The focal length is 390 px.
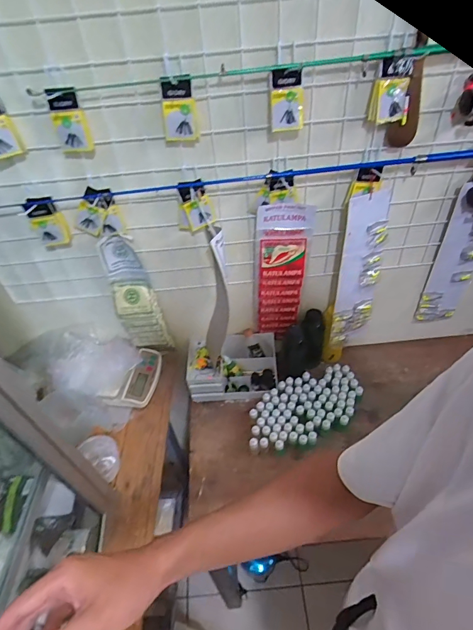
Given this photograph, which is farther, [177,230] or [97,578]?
[177,230]

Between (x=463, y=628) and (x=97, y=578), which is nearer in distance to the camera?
(x=463, y=628)

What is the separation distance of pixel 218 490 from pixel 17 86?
83.2cm

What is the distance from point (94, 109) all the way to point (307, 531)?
686 millimetres

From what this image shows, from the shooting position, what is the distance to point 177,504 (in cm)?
119.6

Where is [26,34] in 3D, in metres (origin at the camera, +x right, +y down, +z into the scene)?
(-0.303, -0.404, 0.566)

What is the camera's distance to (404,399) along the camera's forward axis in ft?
3.292

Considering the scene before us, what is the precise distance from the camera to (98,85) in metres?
0.612

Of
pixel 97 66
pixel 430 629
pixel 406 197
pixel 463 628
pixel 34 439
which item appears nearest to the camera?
pixel 463 628

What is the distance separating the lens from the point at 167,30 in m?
0.579

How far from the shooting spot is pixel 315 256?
2.854 feet

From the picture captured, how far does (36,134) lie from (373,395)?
0.918m

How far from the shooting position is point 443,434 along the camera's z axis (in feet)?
1.072

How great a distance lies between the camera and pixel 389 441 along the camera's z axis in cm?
42.0

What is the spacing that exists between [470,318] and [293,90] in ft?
2.599

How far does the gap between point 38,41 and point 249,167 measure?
0.371 m

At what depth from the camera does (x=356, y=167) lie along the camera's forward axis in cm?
69.5

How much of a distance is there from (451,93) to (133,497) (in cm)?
92.8

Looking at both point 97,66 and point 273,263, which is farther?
point 273,263

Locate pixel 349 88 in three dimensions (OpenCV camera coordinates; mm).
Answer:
(178, -357, 619)

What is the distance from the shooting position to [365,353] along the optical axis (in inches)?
42.65

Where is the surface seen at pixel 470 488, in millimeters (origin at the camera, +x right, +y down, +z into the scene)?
(178, 132, 298)

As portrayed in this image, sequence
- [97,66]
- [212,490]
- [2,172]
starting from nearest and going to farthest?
1. [97,66]
2. [2,172]
3. [212,490]
